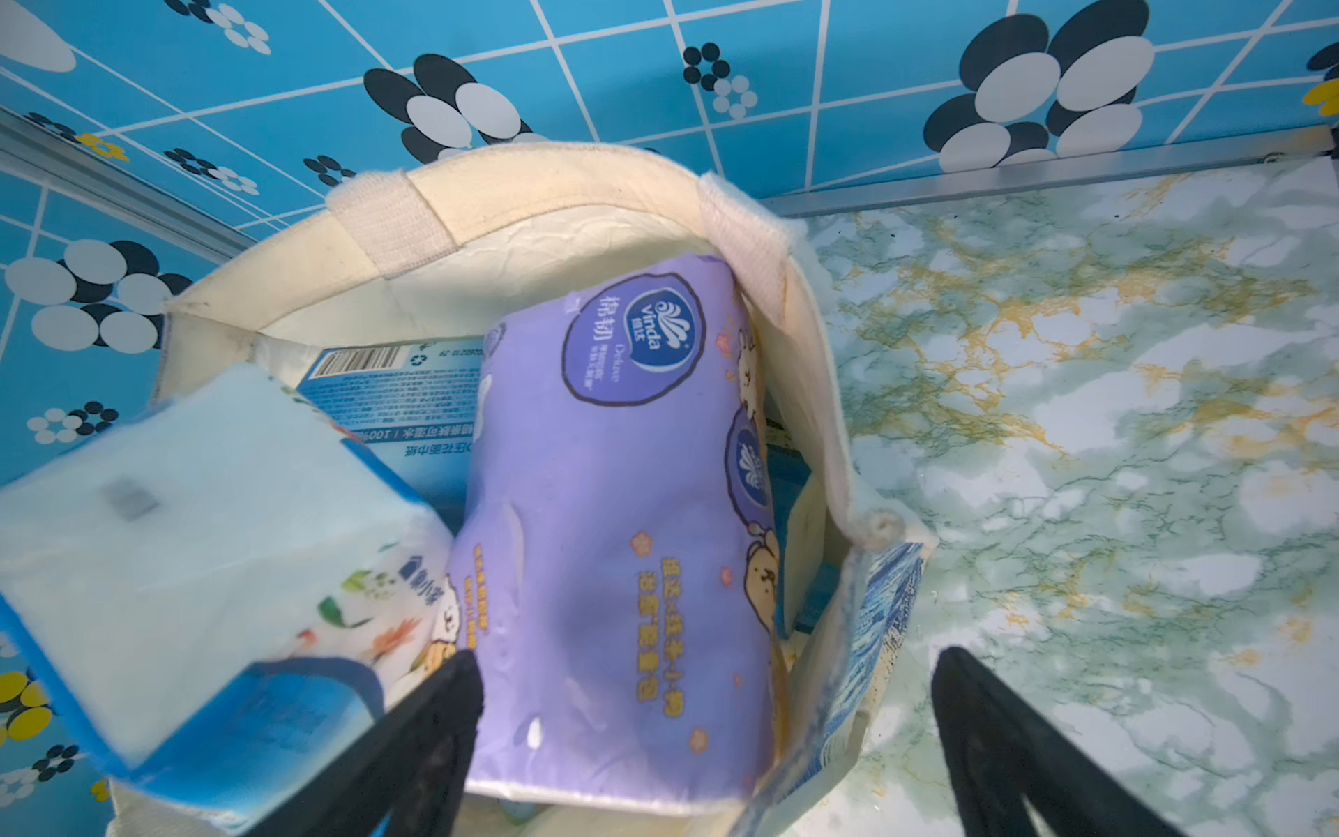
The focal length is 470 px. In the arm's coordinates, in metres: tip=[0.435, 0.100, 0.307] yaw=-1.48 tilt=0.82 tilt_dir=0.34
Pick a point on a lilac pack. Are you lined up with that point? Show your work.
Lilac pack: pixel (622, 507)
Spot straight below the gripper: (707, 670)
Gap right in the image ≈ -0.022 m
Gap up in the image ≈ 0.033 m
Image right, in the arm's axes = (cos(yaw), sin(yaw)) = (cos(-1.48), sin(-1.48)) = (0.091, -0.996)
Image up, in the arm's axes = (-sin(yaw), cos(yaw)) = (0.996, 0.091)
Move = gap right × image right + gap up × image up = -0.022 × (0.091, -0.996) + 0.033 × (0.996, 0.091) = (0.031, 0.025) m
Target = tip + move = (0.435, 0.100) + (0.031, 0.025) = (0.466, 0.125) m
Length of the move = √(0.031² + 0.025²) = 0.040 m
Lined up (within 0.02 m)? 0.040 ≥ 0.02, so no
